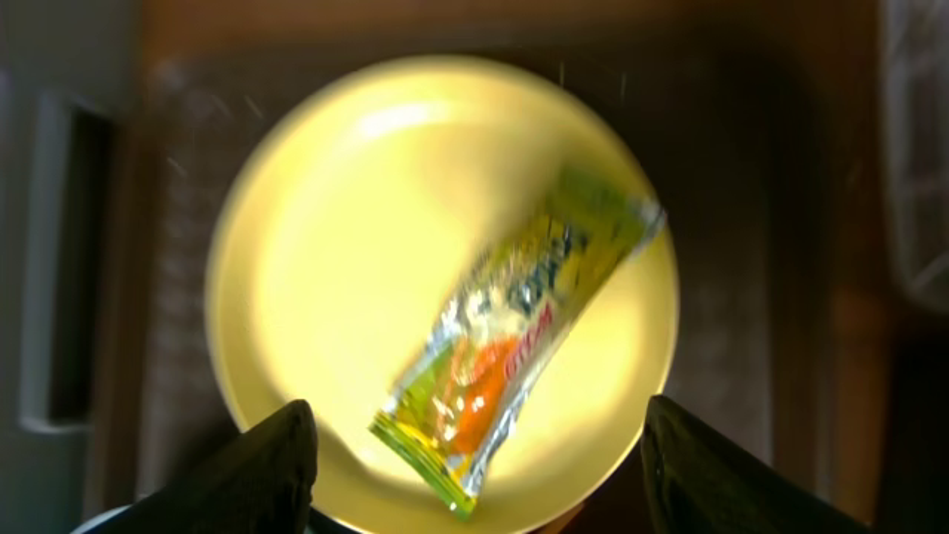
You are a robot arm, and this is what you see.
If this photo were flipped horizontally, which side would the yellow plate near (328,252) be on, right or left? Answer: right
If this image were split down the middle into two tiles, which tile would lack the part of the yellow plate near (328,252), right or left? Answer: right
